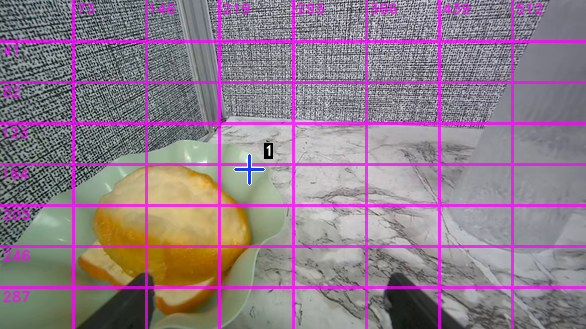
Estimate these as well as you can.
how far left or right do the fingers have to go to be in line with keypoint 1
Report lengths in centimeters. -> Left: 1.8 cm.
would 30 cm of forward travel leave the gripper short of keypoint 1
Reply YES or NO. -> NO.
